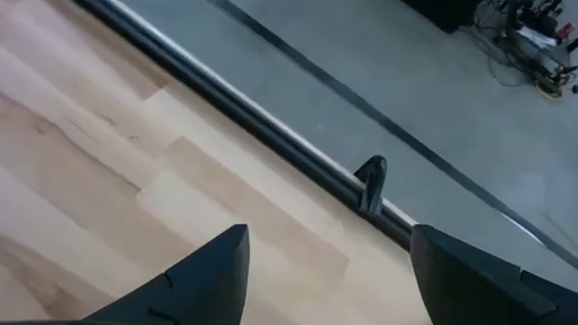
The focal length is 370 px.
### Depth reading at the spot at <245, 199>, in mm? No need to be exact. Digits only.
382

### Measured from the camera, is the spot at <415, 64> farther than the spot at <359, 224>?
Yes.

### If you measured straight from the spot at <245, 199> to the spot at <338, 211> with a ruler, what would you get, in mm? No need to be exact. Digits only.
106

### Which is the far one, the spot at <120, 166> or the spot at <338, 211>?
spot at <338, 211>

### Depth of the spot at <468, 236> from the viewer, in mm? No need to be exact. Digits only.
1619

### Work out how far the spot at <278, 7> is from the camera's viewpoint. (in mm) No need to be exact. Digits only.
1977

### How far is it from the spot at <468, 236> over to the spot at <359, 224>, in mm? No need to be exact. Digits only.
1435

### Measure the straight-line distance from the spot at <120, 166> to the spot at <415, 64>. (in mm) No need to be exact. Digits only.
2080

